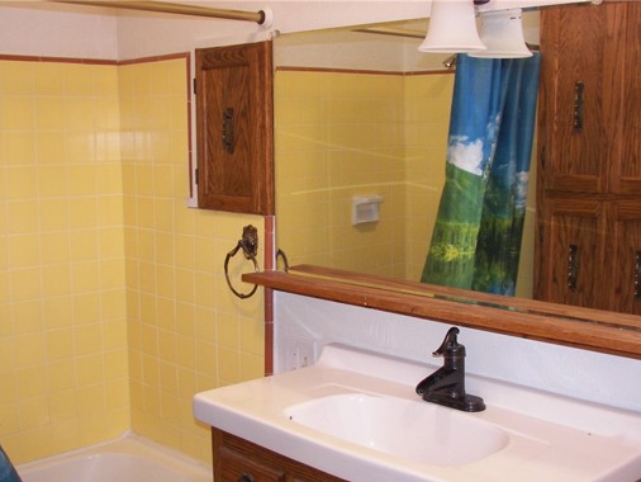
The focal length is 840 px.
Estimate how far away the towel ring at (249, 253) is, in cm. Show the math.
Edge pixels: (244, 226), (244, 299)
Actual size ≈ 21.9 cm
Size in pixels = 299 - 226 = 73 px
Distance from the camera = focal length × actual size / size in pixels = 840 × 21.9 / 73 = 252.0 cm
